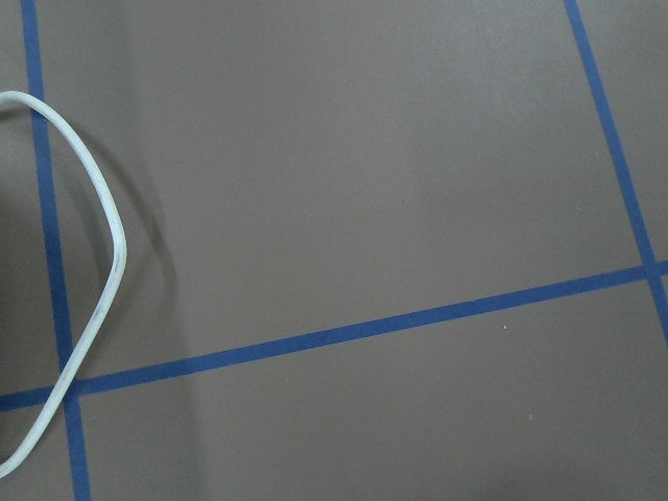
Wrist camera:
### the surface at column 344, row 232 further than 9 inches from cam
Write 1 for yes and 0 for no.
1

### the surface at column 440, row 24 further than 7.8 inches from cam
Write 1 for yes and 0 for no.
1

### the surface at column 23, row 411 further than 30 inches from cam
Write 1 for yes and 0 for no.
0

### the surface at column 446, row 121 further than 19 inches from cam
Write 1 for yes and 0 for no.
0

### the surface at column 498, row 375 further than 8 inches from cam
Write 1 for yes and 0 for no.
1

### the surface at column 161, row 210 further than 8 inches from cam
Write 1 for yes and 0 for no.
1

